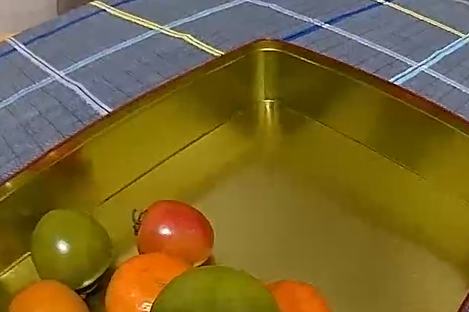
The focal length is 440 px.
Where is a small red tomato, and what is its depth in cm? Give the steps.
Pixel: (175, 229)
Edge pixels: (134, 221), (213, 239)
Span in the image = √((213 − 134)² + (239 − 221)²) = 81 px
Real span ≈ 3.5 cm
Distance from the camera = focal length × real span / span in the image = 440 × 3.5 / 81 = 19.0 cm
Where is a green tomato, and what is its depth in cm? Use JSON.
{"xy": [71, 245], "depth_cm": 18.0}
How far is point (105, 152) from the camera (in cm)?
21.9
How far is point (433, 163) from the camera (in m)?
0.218
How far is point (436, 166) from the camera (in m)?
0.219
